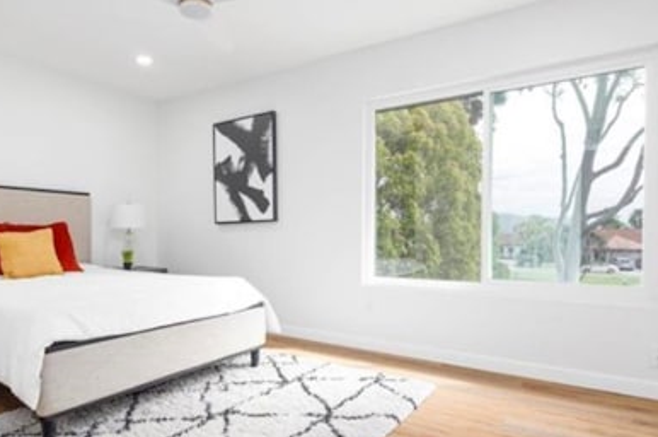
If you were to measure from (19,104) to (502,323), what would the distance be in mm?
4320

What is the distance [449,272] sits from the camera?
3702 millimetres

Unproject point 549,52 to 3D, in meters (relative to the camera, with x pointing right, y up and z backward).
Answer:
(1.38, 1.06, -3.32)

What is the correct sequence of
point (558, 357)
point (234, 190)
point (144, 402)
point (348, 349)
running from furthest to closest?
point (234, 190) > point (348, 349) > point (558, 357) > point (144, 402)

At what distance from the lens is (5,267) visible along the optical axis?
2.94 meters

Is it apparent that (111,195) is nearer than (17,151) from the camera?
No

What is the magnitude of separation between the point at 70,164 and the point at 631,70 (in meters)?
4.48

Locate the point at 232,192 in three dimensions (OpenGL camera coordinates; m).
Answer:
(-1.01, 0.26, -4.56)

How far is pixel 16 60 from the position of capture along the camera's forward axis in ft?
12.2

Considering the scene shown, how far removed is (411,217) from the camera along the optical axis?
12.7 feet

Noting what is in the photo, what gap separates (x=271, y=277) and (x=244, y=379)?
1.56m

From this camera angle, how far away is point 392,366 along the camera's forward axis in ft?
11.1

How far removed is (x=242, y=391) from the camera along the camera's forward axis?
2.65 metres

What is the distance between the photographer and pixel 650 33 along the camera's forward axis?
3.08m

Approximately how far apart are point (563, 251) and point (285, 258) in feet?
7.09

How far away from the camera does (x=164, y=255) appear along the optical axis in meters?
5.11

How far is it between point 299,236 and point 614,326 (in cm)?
233

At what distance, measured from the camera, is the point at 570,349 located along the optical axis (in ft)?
10.5

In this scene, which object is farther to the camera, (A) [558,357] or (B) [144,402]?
(A) [558,357]

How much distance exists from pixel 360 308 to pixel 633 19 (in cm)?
256

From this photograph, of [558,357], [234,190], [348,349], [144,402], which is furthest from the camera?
[234,190]

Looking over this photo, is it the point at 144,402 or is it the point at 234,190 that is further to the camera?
the point at 234,190

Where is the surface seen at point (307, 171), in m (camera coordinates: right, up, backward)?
(-0.23, 0.41, -4.18)
